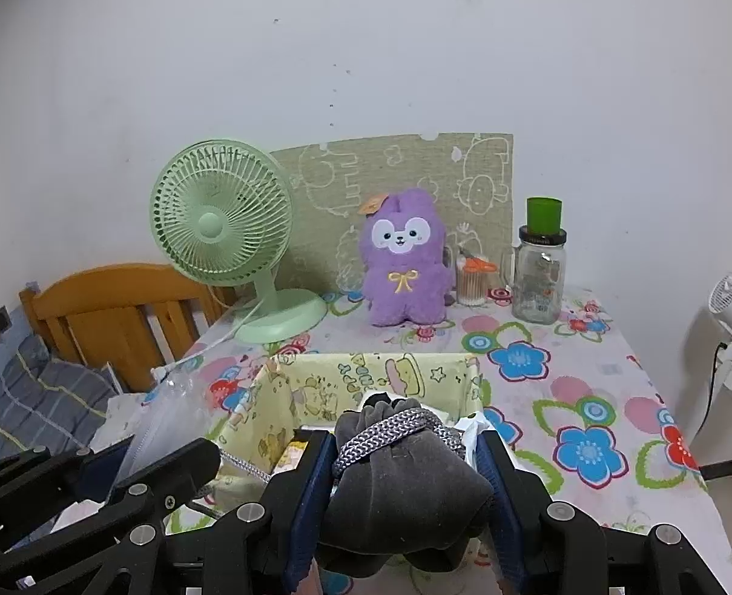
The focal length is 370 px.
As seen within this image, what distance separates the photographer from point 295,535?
6.8cm

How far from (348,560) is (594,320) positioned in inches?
21.92

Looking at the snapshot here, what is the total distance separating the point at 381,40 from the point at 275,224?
0.358 metres

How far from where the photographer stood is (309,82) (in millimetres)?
566

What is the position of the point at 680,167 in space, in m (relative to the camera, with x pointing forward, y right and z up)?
(0.474, 0.560, 0.267)

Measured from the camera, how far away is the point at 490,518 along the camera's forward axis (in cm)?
7.9

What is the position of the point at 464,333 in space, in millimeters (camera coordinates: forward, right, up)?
(526, 143, -51)

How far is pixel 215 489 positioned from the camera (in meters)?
0.216

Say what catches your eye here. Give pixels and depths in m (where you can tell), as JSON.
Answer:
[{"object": "box", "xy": [347, 380], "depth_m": 0.339}, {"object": "braided cord", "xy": [390, 434]}, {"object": "grey drawstring pouch", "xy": [408, 495], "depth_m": 0.087}]

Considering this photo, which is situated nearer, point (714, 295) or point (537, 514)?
point (537, 514)

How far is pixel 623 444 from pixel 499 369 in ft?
0.602

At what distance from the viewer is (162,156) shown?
0.665m

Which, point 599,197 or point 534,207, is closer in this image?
point 534,207

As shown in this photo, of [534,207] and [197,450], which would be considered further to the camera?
[534,207]

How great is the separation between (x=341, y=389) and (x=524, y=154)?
0.481 m

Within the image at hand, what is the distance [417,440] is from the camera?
0.331ft

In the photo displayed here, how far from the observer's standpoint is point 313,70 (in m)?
0.556

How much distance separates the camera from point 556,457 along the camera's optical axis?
0.297m
